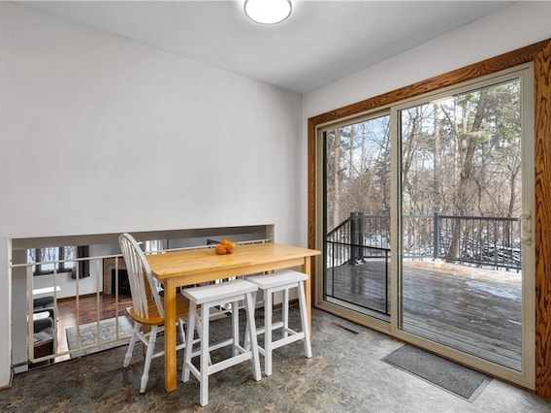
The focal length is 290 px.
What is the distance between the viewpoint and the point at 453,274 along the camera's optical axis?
246 cm

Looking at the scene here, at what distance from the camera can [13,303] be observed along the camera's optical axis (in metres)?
2.15

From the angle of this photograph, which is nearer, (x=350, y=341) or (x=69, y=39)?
(x=69, y=39)

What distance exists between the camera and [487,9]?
6.77 feet

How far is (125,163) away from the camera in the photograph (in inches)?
96.3

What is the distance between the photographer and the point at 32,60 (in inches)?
80.8

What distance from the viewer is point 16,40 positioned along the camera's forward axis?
6.55 feet

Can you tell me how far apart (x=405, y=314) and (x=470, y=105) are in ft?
6.15

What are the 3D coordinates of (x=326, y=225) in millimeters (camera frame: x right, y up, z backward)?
(612, -230, -3534)

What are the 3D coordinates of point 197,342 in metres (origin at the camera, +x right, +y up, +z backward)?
(-0.67, -1.17, -2.49)

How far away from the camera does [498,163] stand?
2167 mm

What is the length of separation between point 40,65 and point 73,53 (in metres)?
0.24

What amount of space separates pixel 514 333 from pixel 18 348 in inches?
144

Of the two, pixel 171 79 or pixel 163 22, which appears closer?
pixel 163 22

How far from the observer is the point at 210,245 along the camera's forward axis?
3.10 meters

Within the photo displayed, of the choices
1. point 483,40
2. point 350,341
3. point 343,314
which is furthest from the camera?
point 343,314

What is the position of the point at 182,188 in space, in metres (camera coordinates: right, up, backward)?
(-0.88, 0.17, -2.76)

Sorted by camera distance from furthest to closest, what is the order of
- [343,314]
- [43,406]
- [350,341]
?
[343,314] > [350,341] > [43,406]

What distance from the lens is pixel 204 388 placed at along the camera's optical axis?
1795mm

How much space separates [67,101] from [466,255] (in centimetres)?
333

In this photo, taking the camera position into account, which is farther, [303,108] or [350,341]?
[303,108]

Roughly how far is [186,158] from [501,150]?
258 cm

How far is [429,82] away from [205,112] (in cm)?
204
